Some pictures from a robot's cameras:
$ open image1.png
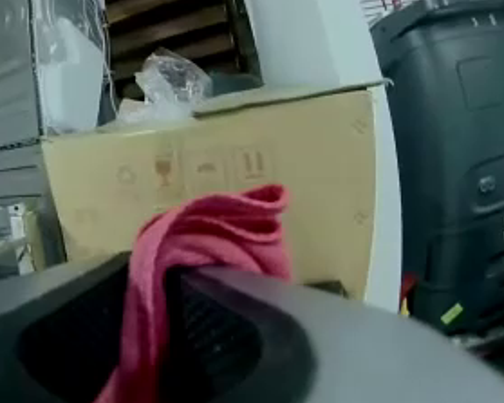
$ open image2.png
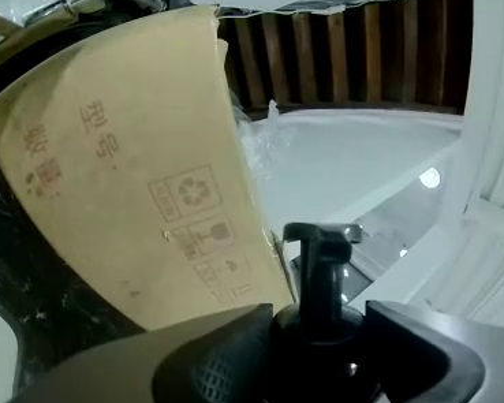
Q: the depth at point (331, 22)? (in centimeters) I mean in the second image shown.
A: roughly 116 cm
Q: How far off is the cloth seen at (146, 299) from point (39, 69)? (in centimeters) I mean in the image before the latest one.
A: roughly 88 cm
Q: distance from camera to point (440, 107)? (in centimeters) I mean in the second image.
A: roughly 100 cm
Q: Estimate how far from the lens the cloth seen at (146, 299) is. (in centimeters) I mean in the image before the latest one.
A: roughly 10 cm
